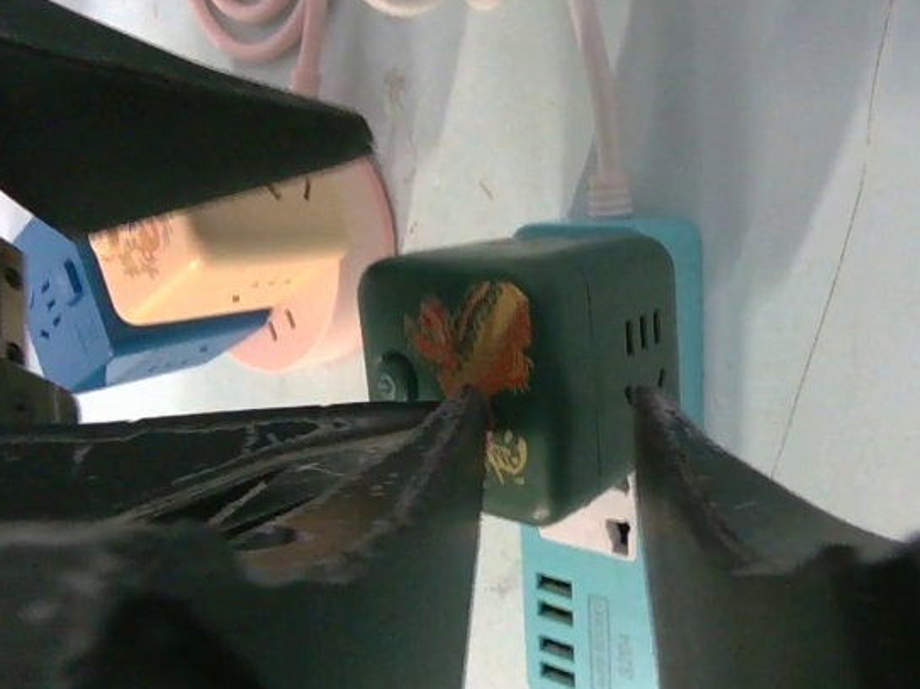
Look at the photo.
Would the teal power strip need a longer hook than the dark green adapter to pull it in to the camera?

yes

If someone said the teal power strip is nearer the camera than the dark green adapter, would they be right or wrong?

wrong

